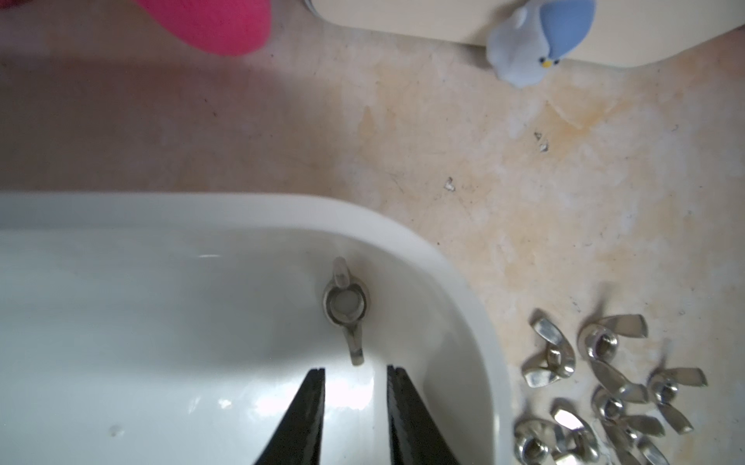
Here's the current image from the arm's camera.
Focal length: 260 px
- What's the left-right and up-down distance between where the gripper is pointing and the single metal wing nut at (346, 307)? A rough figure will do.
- left by 1 centimetre, up by 1 centimetre
